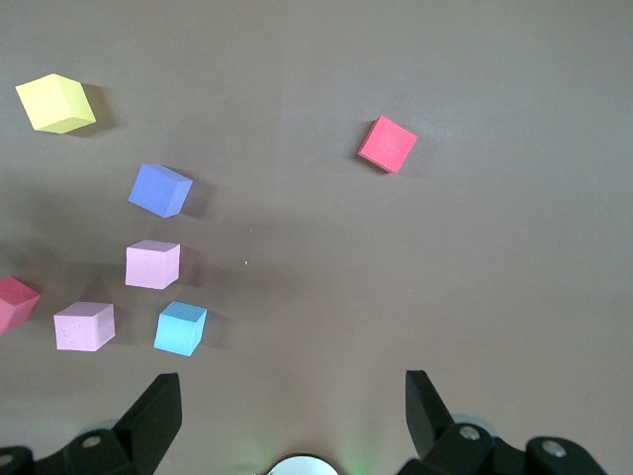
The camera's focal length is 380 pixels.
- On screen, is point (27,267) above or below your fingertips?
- In the picture, point (27,267) is above the fingertips.
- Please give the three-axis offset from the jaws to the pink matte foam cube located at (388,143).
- Move 113mm to the right, 149mm up and 396mm forward.
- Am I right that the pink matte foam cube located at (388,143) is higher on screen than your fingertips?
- Yes.
